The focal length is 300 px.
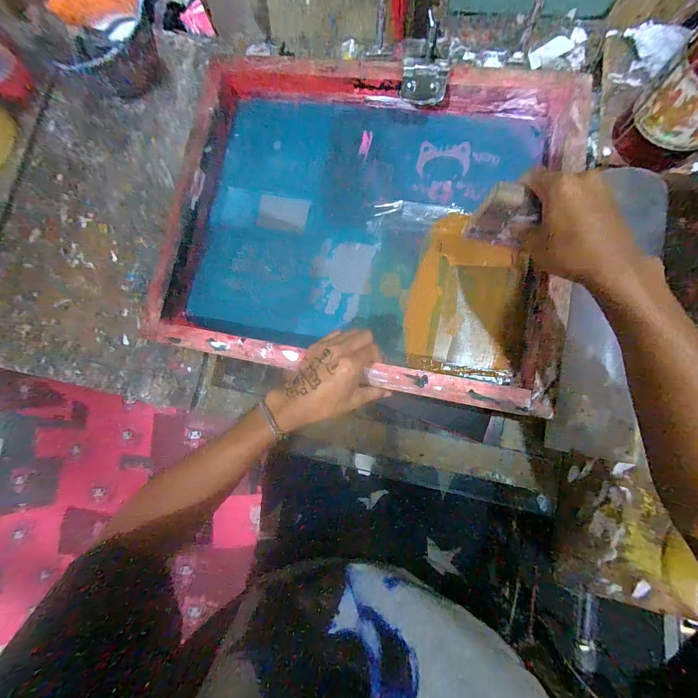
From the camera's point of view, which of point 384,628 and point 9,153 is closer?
point 384,628

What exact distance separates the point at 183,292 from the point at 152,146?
0.28m

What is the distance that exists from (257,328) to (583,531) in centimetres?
50.4

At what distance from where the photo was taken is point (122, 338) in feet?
1.53

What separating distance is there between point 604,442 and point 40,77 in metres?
1.03

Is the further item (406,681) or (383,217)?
(383,217)

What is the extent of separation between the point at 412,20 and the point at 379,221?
372mm

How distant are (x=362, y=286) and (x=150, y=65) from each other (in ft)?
1.65

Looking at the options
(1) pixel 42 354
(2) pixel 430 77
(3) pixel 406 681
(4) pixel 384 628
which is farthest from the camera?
(1) pixel 42 354

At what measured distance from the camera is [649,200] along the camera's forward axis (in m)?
0.35

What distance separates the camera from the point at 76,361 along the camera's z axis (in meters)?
0.47

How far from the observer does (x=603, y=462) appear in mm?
376

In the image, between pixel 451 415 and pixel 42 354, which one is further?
pixel 42 354

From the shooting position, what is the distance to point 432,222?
426 millimetres

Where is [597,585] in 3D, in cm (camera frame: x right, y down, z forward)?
(29.3, 27.9, 35.5)

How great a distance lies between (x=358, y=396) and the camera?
14.11 inches

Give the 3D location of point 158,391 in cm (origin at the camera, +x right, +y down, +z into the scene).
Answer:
(-28.3, 6.3, 44.8)

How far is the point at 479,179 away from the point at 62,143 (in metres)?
0.70

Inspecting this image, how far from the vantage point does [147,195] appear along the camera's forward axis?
499 mm

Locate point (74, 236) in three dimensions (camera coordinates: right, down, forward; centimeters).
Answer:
(-45.0, -18.5, 49.4)

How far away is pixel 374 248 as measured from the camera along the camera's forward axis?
1.437 ft

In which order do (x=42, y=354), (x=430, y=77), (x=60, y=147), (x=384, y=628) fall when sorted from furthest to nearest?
(x=60, y=147)
(x=42, y=354)
(x=430, y=77)
(x=384, y=628)

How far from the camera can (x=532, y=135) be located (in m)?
0.42
